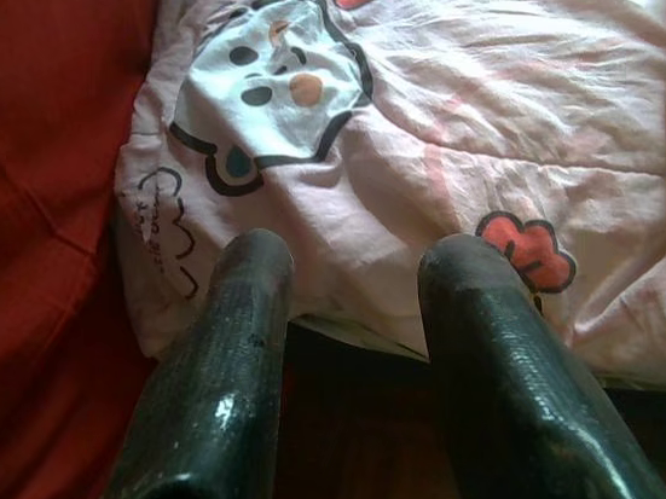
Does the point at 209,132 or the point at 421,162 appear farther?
the point at 209,132

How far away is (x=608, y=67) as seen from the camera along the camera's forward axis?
11.02 inches

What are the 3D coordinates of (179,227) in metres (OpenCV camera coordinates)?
(-0.123, -0.017, 0.386)

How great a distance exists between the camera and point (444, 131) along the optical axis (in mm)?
305

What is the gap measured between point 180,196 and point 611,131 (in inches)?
11.69

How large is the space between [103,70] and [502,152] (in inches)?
13.29

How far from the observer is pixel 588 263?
0.855ft

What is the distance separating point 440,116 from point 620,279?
0.140m

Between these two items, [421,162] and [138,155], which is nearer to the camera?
[421,162]

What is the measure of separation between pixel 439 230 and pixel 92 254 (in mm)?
321

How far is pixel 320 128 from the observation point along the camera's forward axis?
0.333m

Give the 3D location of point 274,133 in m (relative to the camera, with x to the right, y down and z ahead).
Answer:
(-0.041, -0.081, 0.340)

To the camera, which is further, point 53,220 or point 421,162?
point 53,220

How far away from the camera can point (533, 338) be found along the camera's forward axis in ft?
0.210

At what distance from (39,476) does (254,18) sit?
439 mm

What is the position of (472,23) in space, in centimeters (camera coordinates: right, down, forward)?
(9.6, -15.6, 33.5)

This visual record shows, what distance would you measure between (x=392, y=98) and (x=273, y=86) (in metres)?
0.091

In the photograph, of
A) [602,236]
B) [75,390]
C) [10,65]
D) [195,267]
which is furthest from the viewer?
[75,390]

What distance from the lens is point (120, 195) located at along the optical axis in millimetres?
438

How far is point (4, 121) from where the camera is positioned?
296 mm

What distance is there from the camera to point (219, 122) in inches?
14.08

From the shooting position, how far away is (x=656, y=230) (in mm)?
243

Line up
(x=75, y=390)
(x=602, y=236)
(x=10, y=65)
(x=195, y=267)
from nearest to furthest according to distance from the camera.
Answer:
(x=602, y=236) < (x=10, y=65) < (x=195, y=267) < (x=75, y=390)
